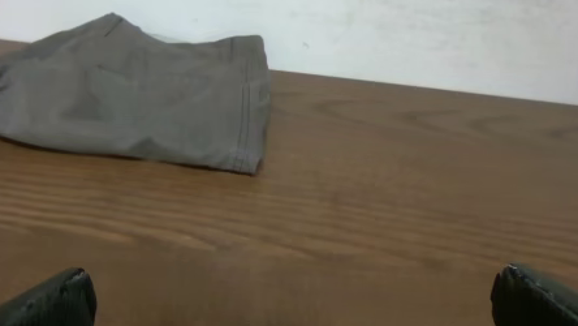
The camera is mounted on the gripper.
Compute the depth of the surface at (366,50) in camera coordinates.
=> ~0.581 metres.
For this image, is the surface at (331,308) less than 0.1 metres away from the camera? True or false?
=> False.
How far from the surface at (366,50) is the surface at (133,274)?
=> ~0.428 metres.
The surface at (546,301) or the surface at (138,138), which one's closer?
=> The surface at (546,301).
Measure the surface at (546,301) to the surface at (331,308), straight line.
=> ~0.226 metres.
Where along the depth axis is the surface at (133,274), counting from the camera?
=> ~0.293 metres.
Seen from the camera, which is farther off, the surface at (318,305) or the surface at (335,127)?
=> The surface at (335,127).
